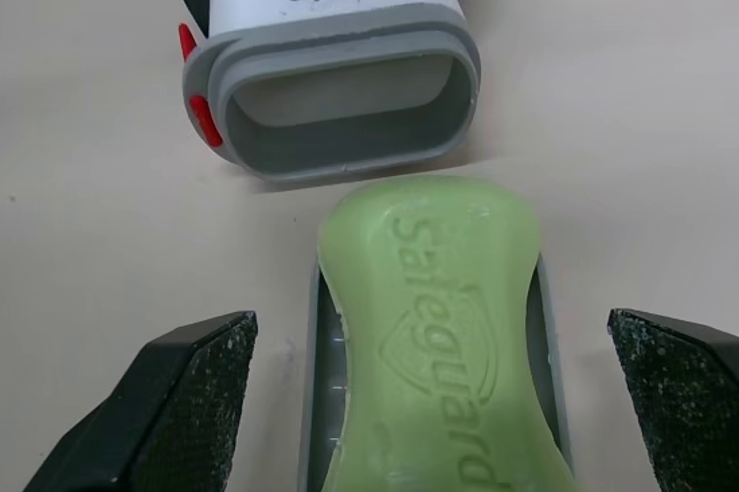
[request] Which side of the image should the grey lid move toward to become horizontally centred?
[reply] right
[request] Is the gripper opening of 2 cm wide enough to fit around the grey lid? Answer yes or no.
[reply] no
